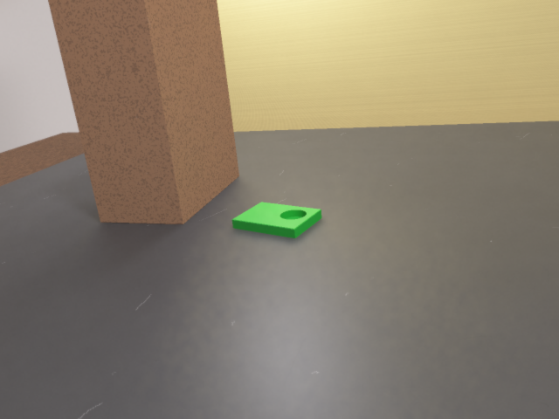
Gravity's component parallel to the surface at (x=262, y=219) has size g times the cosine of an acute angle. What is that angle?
~89°.
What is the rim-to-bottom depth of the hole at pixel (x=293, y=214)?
~0.7cm.
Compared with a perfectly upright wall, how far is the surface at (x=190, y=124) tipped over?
~0°.
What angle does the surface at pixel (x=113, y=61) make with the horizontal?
~90°.
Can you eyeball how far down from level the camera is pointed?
~20°.
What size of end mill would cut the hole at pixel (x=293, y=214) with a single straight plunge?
~2.4cm.
